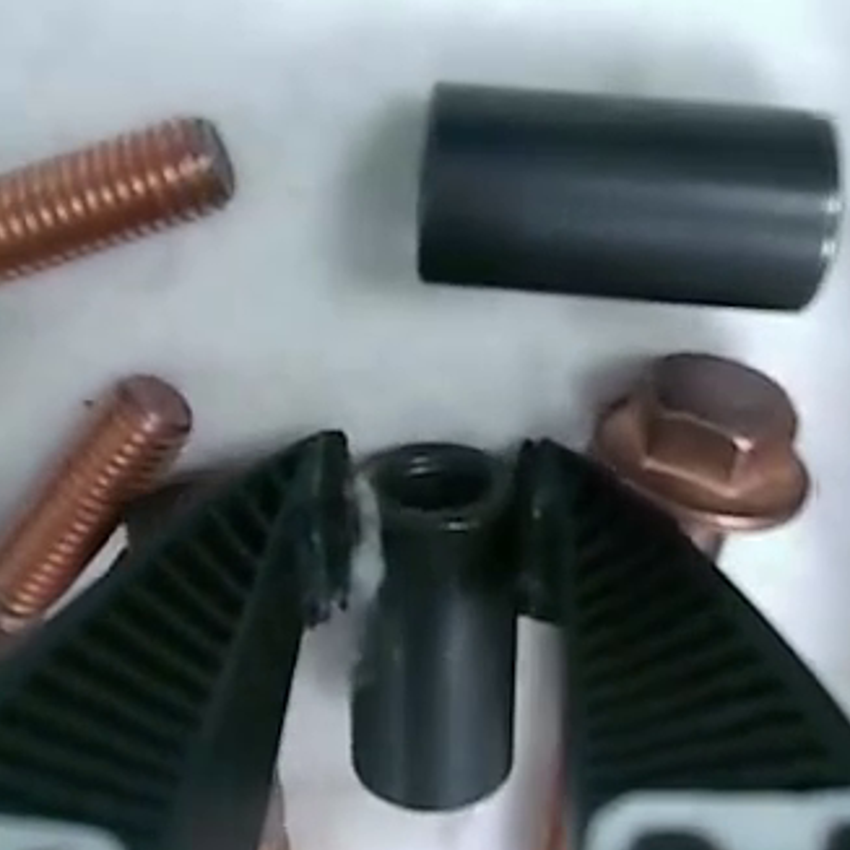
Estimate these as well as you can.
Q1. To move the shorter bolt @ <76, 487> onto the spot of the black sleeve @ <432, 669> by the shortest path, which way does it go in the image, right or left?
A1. Right

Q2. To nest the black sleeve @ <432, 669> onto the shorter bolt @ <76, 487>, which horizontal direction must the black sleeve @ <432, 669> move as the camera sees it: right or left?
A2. Left

